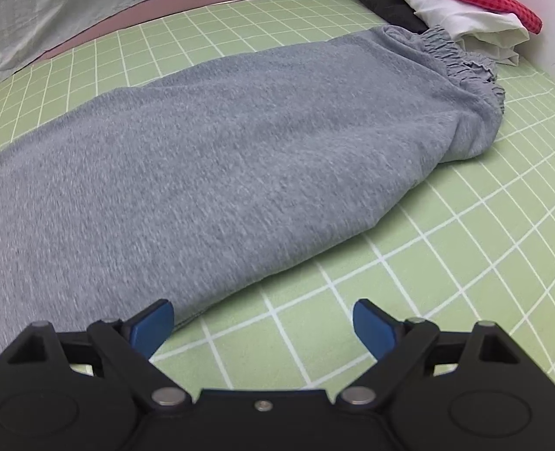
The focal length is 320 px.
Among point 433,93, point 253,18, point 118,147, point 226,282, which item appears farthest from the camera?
point 253,18

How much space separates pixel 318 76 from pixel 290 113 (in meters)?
0.074

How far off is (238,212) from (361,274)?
3.33 inches

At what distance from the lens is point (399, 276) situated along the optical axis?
0.192 metres

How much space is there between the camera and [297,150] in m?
0.228

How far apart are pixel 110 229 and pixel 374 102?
24.4 centimetres

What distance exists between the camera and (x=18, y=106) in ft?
1.012

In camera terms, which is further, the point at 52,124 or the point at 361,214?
the point at 52,124

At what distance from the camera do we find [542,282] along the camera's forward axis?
188mm

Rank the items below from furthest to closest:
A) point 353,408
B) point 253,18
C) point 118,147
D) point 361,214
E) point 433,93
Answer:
1. point 253,18
2. point 433,93
3. point 118,147
4. point 361,214
5. point 353,408

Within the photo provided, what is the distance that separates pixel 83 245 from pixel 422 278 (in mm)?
219

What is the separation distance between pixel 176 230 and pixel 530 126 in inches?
16.55

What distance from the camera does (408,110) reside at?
273 mm

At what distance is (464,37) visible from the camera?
0.370 m

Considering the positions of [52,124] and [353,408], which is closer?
[353,408]

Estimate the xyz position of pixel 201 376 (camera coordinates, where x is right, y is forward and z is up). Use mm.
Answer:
(-40, 157, -81)

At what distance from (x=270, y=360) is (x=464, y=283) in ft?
0.447

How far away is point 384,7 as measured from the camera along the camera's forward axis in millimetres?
431

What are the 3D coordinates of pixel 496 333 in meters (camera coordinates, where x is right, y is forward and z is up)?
(0.064, 0.074, -0.031)

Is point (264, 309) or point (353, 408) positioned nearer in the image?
point (353, 408)

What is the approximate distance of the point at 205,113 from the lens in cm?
25.8

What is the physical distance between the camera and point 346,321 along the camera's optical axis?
0.580 feet

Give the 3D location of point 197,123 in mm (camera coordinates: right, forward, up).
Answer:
(-65, 249, 83)
